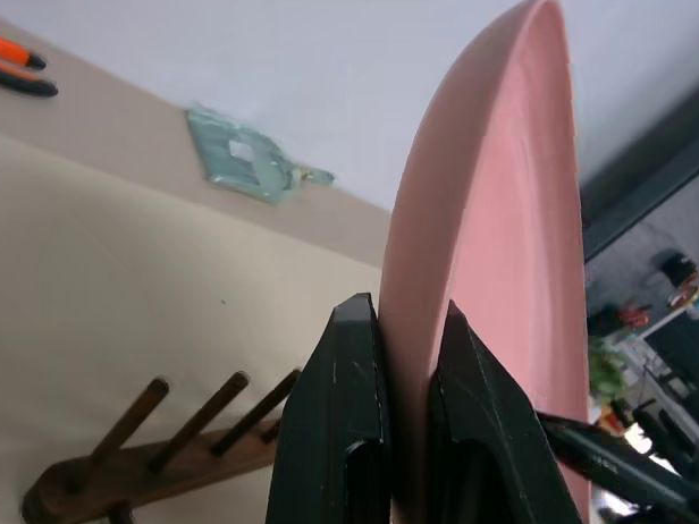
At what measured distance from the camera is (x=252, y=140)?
22.56 inches

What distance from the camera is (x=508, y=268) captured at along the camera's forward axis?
20.0cm

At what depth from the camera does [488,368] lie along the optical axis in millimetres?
66

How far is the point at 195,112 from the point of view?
21.45 inches

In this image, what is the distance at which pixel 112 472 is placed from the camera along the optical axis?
0.654 feet

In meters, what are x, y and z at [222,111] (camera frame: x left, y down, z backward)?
(0.164, -0.195, -0.580)

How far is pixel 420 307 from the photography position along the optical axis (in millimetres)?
69

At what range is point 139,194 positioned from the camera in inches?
14.85

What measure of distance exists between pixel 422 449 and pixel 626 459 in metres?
0.132

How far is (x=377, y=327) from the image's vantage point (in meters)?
0.077

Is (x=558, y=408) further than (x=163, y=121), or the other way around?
(x=163, y=121)

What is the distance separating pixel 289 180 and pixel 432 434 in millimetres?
525

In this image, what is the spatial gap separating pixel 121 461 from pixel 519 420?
20.6cm

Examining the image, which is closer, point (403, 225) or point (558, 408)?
point (403, 225)

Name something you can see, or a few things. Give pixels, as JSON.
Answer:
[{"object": "clear plastic bag", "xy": [251, 161]}]

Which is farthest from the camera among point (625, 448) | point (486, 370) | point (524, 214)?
point (524, 214)

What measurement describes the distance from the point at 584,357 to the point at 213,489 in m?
0.212

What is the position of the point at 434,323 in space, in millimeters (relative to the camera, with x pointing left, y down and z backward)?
(-13, 9, -67)
